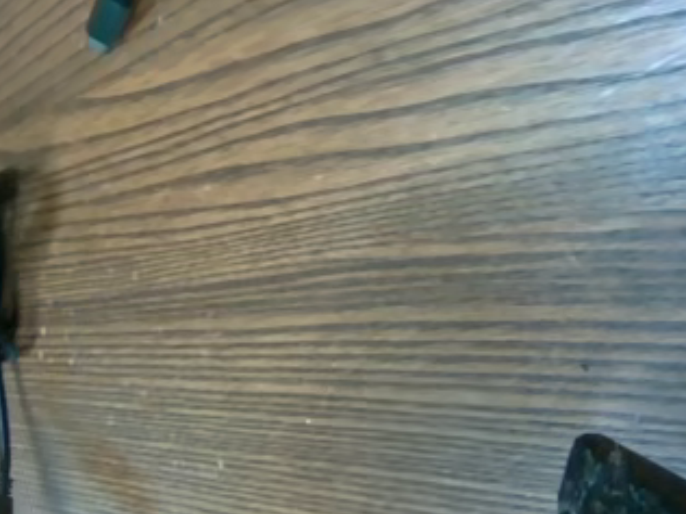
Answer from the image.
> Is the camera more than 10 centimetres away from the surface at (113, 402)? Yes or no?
Yes
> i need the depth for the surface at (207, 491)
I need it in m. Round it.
Approximately 0.24 metres.
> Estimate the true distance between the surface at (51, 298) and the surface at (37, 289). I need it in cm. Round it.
Around 1 centimetre, point to point.
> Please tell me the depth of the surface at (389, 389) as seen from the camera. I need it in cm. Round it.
It's about 20 centimetres away.
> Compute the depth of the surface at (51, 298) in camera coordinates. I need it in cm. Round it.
Around 27 centimetres.
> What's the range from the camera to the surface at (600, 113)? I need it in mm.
It's 158 millimetres away.
